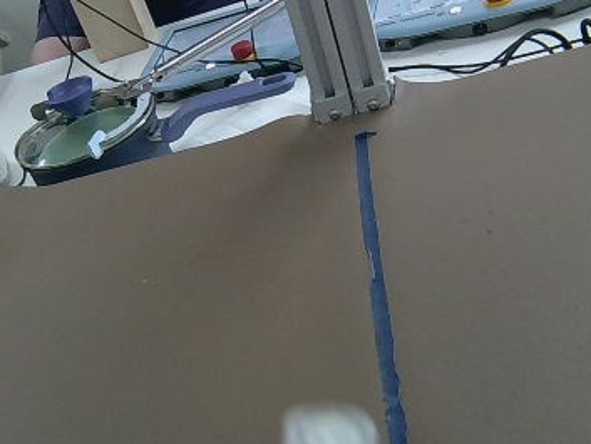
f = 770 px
d(pixel [414, 397], pixel [360, 407]) (centimeters) = 3
pixel [298, 193] depth (centimeters) = 60
pixel [191, 307] z-depth (centimeters) = 52
sensor-to-pixel [414, 397] distance (centimeters) = 41
Distance (pixel [99, 47], pixel [339, 108]) (centimeters) = 73
pixel [99, 47] range from camera (centimeters) = 125
